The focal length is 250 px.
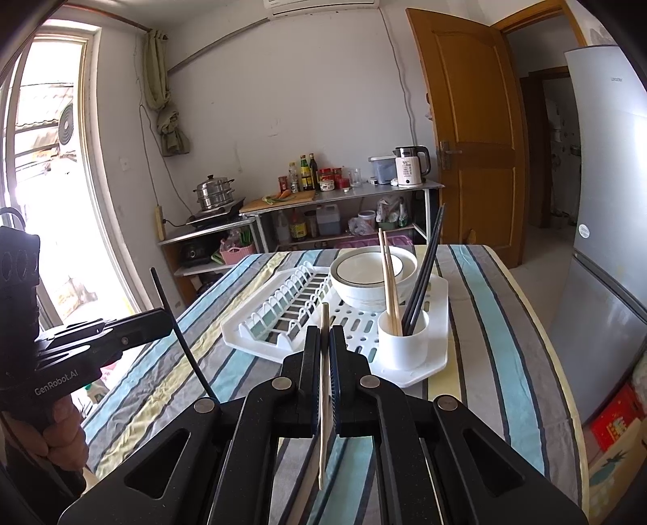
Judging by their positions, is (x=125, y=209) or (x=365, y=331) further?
(x=125, y=209)

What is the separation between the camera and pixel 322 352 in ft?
0.36

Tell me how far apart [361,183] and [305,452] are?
1.67 meters

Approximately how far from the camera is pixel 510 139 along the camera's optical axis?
3.795ft

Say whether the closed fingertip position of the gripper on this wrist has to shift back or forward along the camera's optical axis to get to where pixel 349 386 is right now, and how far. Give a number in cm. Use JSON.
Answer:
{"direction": "back", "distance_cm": 5.1}

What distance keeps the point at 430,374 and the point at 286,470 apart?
0.21m

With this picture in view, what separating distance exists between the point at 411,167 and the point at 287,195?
0.78 meters

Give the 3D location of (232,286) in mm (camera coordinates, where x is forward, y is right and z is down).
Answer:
(631, -236, 39)

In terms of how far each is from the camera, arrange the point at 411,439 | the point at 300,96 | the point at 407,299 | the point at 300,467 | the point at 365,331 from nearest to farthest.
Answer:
the point at 411,439 < the point at 300,467 < the point at 365,331 < the point at 407,299 < the point at 300,96

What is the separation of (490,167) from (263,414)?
71.40 inches

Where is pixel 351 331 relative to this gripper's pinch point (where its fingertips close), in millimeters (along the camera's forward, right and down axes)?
(265, 47, 61)

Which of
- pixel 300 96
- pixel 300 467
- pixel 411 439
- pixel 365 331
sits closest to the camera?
pixel 411 439

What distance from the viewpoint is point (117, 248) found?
1.13 m

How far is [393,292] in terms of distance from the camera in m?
0.33

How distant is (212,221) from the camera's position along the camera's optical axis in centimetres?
141.3

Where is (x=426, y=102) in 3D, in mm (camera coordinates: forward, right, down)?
(1407, 772, -1249)

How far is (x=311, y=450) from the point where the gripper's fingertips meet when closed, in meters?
0.19

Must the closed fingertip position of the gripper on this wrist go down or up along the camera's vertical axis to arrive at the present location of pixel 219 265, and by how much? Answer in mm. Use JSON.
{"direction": "up", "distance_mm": 78}

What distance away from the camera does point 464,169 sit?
4.244ft

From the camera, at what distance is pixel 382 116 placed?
148.6 centimetres

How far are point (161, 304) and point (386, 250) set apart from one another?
1.60m

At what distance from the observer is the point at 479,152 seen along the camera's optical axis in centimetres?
123.0

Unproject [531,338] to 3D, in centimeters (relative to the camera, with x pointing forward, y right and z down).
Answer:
(28.2, 33.4, 10.7)

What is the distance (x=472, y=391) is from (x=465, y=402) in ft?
0.06

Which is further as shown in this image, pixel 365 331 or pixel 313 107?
pixel 313 107

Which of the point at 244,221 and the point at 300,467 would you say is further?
the point at 244,221

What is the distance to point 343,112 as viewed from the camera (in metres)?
1.49
